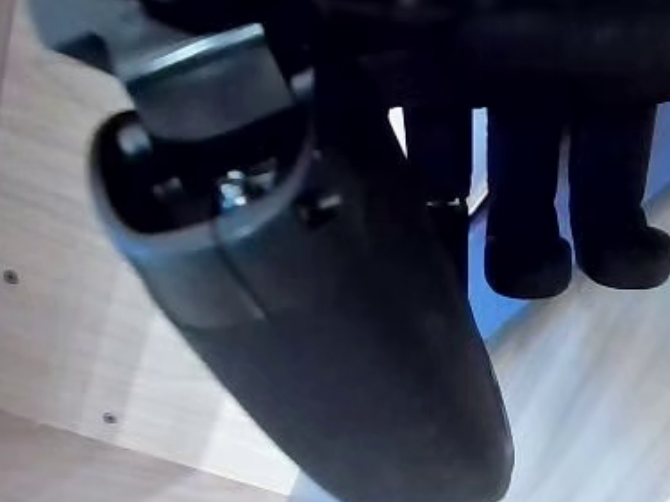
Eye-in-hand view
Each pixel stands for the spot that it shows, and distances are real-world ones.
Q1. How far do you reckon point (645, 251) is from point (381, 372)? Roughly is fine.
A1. ~84 mm.

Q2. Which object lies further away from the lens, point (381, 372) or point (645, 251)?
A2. Point (645, 251).

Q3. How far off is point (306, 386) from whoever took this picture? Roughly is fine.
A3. ~67 mm.

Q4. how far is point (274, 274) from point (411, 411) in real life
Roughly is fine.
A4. ~29 mm.

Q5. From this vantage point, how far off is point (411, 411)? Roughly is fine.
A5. ~71 mm.

